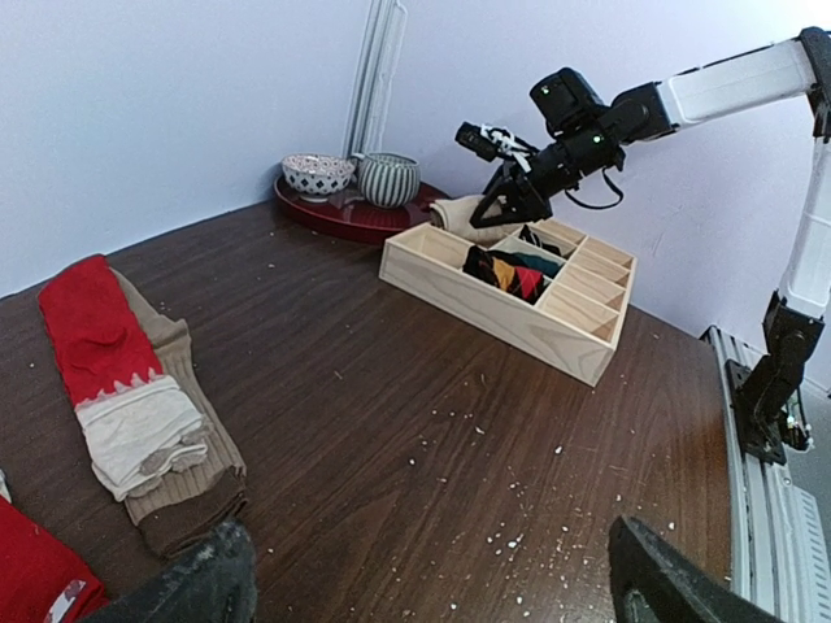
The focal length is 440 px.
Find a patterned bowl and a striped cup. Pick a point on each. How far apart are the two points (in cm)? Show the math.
Patterned bowl: at (318, 175), depth ≈ 60.1 cm
Striped cup: at (387, 175), depth ≈ 64.3 cm
Offset in the image plane ≈ 9.8 cm
Depth offset = 64.3 - 60.1 = 4.2 cm
Distance = √(offset in the image plane² + depth offset²) = √(9.8² + 4.2²) = 10.7 cm
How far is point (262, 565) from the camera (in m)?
0.21
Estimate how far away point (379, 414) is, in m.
0.33
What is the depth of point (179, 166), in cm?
47.9
